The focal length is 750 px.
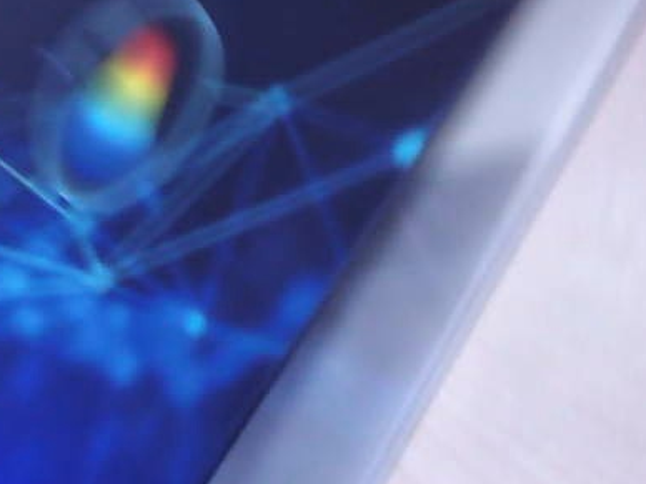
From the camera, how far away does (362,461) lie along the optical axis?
174 millimetres

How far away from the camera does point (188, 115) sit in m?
0.179

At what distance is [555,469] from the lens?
17.0 cm

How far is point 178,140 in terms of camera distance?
0.589 ft

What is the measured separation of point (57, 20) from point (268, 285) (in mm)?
86

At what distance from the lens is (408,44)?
174 mm

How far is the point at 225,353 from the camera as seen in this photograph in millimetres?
177

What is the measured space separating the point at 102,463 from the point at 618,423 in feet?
0.389

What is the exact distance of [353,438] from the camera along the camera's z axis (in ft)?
0.572

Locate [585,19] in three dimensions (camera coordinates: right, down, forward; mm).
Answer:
(59, -50, 174)

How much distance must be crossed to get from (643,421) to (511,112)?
0.073 metres

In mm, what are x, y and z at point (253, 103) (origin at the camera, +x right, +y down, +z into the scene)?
(-16, -32, 177)

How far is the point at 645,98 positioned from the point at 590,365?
0.202 feet

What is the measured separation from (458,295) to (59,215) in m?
0.099

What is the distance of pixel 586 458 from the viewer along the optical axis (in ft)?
0.556

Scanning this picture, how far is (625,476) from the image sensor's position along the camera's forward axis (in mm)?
168

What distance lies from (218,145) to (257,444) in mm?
71

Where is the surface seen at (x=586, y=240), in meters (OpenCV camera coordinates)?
(0.060, 0.000, 0.176)
